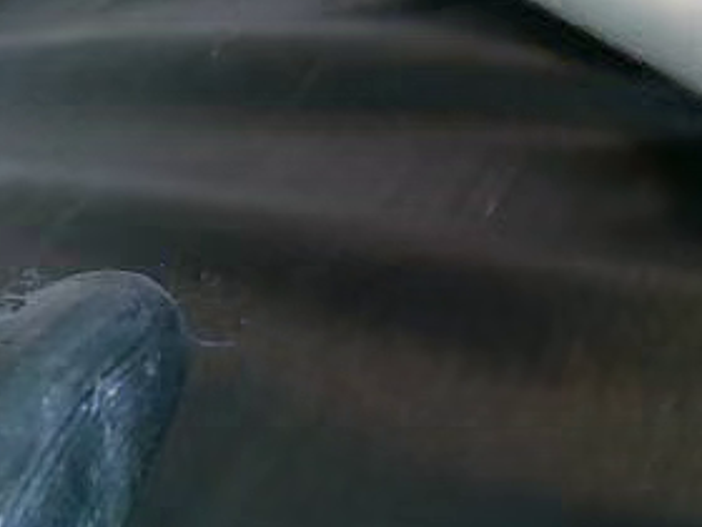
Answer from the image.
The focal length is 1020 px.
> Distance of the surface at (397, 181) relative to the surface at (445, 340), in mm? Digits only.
37
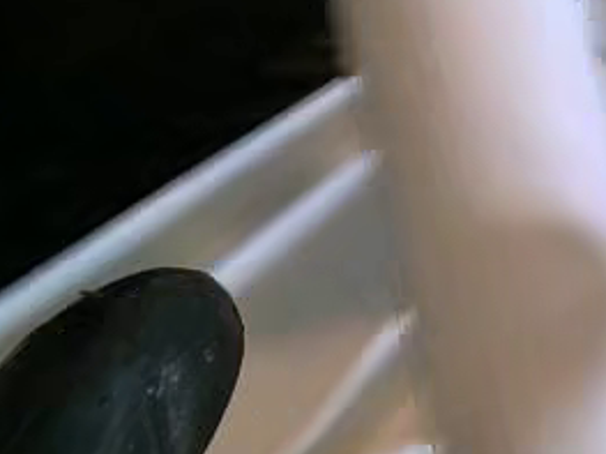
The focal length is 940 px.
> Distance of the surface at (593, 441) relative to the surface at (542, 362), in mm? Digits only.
10
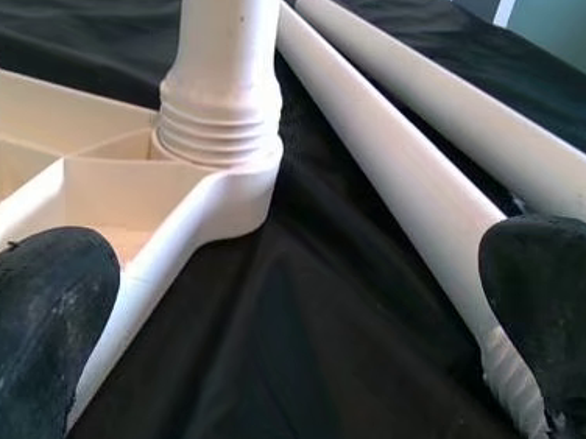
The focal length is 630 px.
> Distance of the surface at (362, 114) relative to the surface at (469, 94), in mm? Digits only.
72
